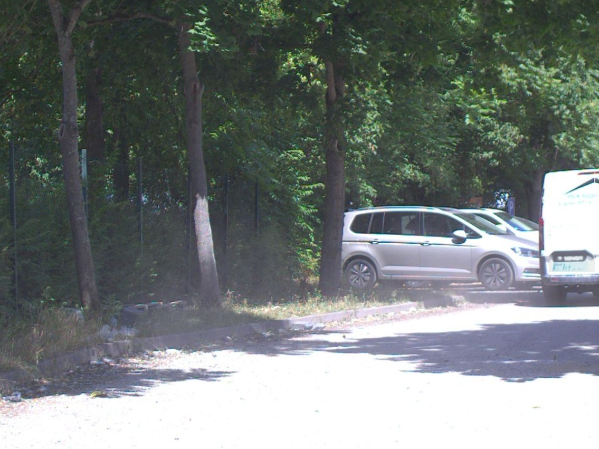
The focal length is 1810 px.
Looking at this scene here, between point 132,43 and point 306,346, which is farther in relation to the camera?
point 132,43

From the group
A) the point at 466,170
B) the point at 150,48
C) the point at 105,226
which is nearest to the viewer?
the point at 105,226

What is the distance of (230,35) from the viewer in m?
22.1

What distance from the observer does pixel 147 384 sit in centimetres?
1551

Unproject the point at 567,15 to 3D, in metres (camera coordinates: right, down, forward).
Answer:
(3.90, -3.02, 26.50)

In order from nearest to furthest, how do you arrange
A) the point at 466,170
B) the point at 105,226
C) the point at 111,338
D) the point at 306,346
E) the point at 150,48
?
the point at 111,338, the point at 306,346, the point at 105,226, the point at 150,48, the point at 466,170

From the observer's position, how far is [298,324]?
21.9 m

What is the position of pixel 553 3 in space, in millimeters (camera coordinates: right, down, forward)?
(3712, -3194, 26529)

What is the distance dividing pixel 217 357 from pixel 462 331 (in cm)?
438

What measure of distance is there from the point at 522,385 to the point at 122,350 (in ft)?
15.2

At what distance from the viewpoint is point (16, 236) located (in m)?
17.8

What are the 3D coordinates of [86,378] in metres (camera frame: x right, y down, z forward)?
(-1.88, 1.35, 15.94)

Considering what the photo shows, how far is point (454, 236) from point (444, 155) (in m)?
4.83

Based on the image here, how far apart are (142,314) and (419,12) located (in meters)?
8.36

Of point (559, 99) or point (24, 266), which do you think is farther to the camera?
point (559, 99)

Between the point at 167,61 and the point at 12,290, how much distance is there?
8.60 meters

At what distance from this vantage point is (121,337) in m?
18.1

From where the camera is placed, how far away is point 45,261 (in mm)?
19473

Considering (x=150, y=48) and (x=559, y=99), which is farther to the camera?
(x=559, y=99)

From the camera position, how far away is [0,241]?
17.5 metres

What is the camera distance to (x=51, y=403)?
1410cm

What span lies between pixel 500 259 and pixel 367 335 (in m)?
14.0

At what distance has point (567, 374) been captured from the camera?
1596cm
